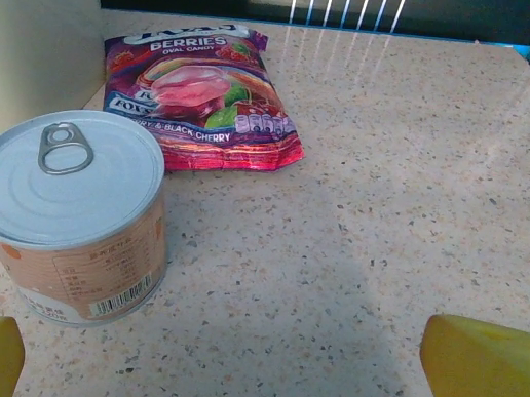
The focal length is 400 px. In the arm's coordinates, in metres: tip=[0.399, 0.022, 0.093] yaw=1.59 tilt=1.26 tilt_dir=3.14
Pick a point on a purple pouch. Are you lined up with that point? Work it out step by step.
Purple pouch: pixel (198, 97)
Where the gripper would land if lowered straight down: below the picture
Error right in the picture ≈ -0.010 m
Error up in the picture ≈ 0.178 m
Picture right, in the arm's axes = (cos(yaw), sin(yaw)) = (cos(1.59), sin(1.59)) = (-0.019, 1.000)
Picture up, in the arm's axes = (-sin(yaw), cos(yaw)) = (-1.000, -0.019)
Move = error right · picture right + error up · picture up = -0.010 · (-0.019, 1.000) + 0.178 · (-1.000, -0.019) = (-0.178, -0.013) m
New position = tip + move = (0.399, 0.022) + (-0.178, -0.013) = (0.221, 0.009) m
Length of the move = √((-0.178)² + (-0.013)²) = 0.178 m
Lined up (within 0.02 m)? 0.178 ≥ 0.02, so no
